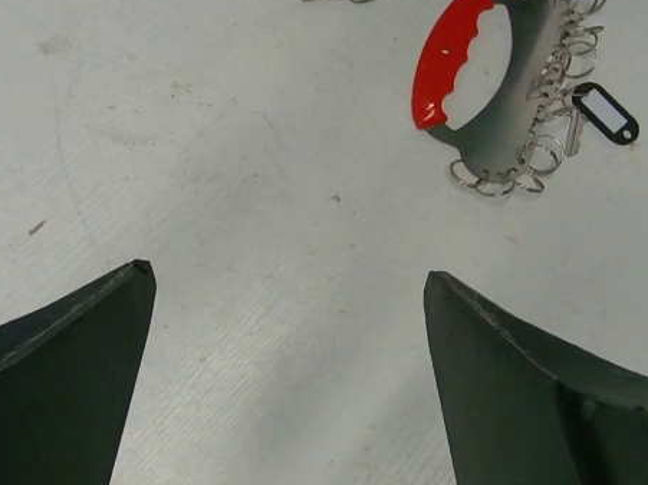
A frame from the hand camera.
From the lens, the spot at x=562, y=132 is about 36.0 centimeters away.
The spot at x=0, y=428 lies at roughly 7.9 centimeters from the camera.
Looking at the spot at x=59, y=304 and the spot at x=628, y=134, the one further back is the spot at x=628, y=134.
Looking through the camera, the spot at x=299, y=289 is about 33.4 centimeters away.
Looking through the camera, the spot at x=48, y=385 is about 9.2 centimeters away.
